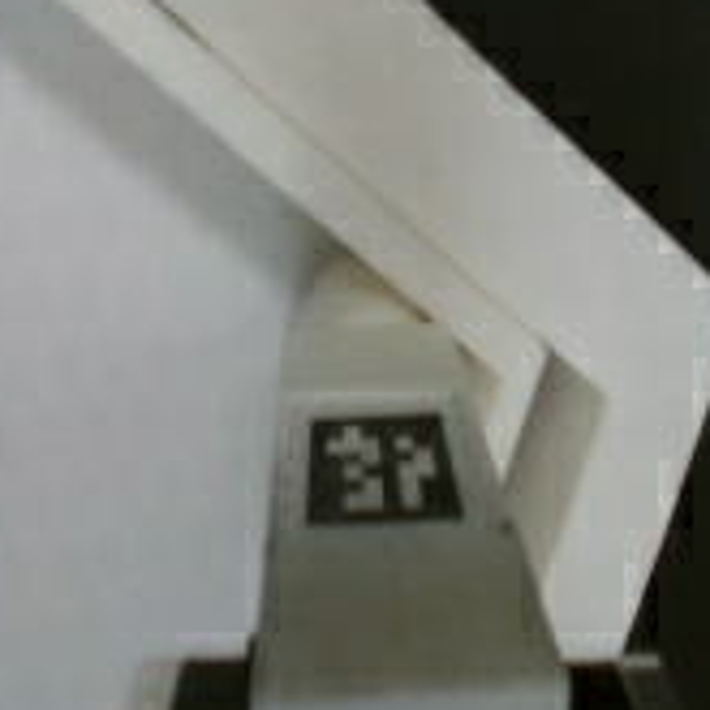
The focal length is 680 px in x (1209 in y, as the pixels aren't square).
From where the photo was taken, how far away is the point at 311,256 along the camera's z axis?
15.5cm

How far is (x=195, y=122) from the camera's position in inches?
5.81

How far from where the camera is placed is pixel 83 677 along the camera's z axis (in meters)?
0.17

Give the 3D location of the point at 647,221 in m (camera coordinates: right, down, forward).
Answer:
(0.057, -0.015, 0.133)

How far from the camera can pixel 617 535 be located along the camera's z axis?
0.467 feet

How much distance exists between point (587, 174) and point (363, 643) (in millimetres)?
83

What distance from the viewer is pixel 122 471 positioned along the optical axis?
15.9 cm

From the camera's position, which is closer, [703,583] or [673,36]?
[673,36]

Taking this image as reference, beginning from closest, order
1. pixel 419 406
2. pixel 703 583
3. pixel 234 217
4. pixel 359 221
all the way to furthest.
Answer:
pixel 419 406
pixel 359 221
pixel 234 217
pixel 703 583

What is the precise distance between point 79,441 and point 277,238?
5.3 cm

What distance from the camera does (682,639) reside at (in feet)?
0.60

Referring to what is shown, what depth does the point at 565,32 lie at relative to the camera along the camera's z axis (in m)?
0.15

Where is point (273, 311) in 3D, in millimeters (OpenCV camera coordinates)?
(-19, -6, 156)

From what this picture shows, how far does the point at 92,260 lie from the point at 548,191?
0.10 metres

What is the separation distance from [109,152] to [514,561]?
0.349 feet

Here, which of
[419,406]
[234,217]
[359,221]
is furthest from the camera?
[234,217]

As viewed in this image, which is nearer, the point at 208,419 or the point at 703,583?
the point at 208,419

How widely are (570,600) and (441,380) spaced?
58 millimetres

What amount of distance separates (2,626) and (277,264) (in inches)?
3.23

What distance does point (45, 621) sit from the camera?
6.43 inches

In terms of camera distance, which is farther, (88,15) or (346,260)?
(346,260)

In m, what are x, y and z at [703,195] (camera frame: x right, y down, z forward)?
(0.083, -0.021, 0.163)

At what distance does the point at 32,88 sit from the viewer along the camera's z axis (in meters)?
0.14
